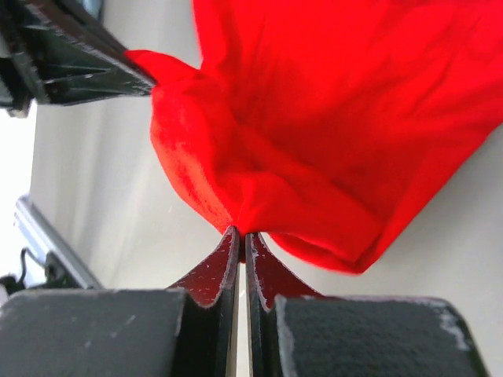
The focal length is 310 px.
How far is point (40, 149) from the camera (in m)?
0.648
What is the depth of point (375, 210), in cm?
25.5
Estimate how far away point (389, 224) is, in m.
0.248
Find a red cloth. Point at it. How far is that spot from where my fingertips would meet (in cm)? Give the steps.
Where the fingertips would meet: pixel (243, 232), depth ≈ 14.9 cm
Red cloth: pixel (327, 114), depth ≈ 27.4 cm
Forward = object depth - fingertip depth = 27.4 - 14.9 = 12.5 cm
Right of the fingertips ≈ 7.1 cm
Down from the fingertips ≈ -8.9 cm
Distance = √(forward² + right² + down²) = √(12.5² + 7.1² + (-8.9)²) = 16.9 cm
